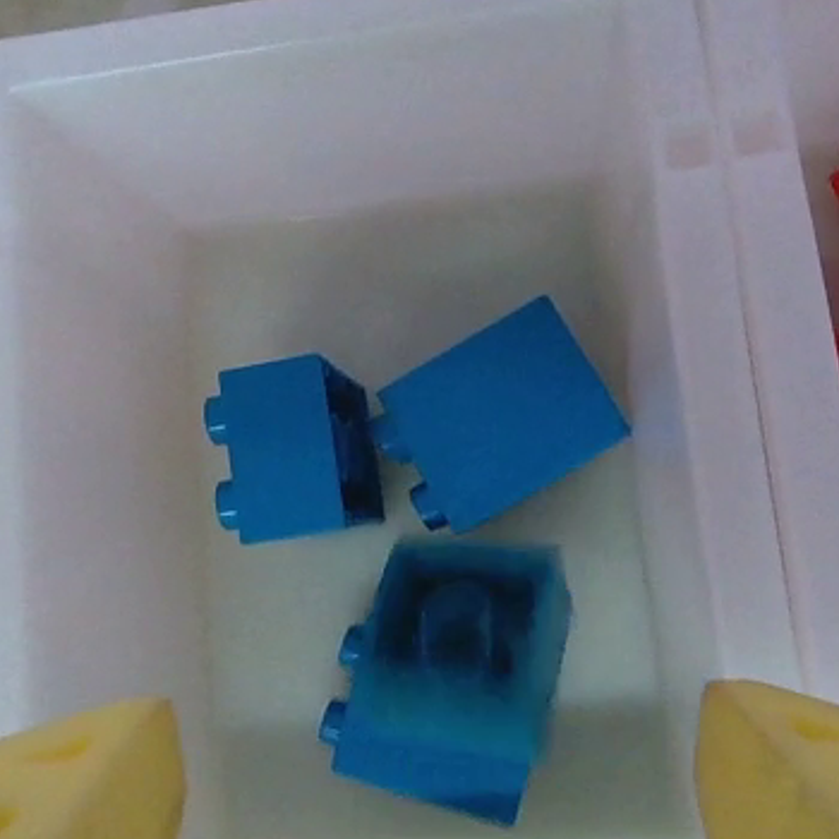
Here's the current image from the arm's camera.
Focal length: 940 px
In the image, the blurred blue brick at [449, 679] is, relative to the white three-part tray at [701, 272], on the left.
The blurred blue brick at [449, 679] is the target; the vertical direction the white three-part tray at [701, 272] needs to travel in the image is down.
